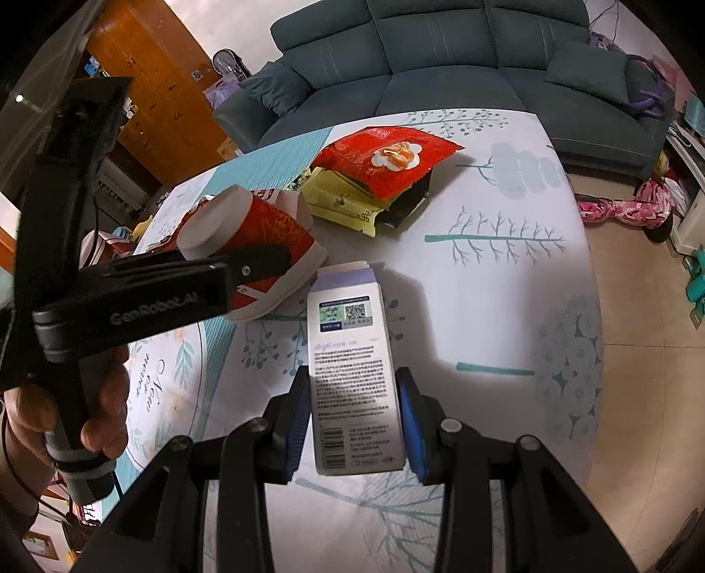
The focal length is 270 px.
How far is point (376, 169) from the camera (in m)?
0.169
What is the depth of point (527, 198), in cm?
15.6
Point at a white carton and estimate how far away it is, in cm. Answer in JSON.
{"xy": [358, 436], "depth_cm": 9.9}
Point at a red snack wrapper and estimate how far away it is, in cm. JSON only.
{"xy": [387, 160], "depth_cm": 17.0}
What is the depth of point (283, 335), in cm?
17.9
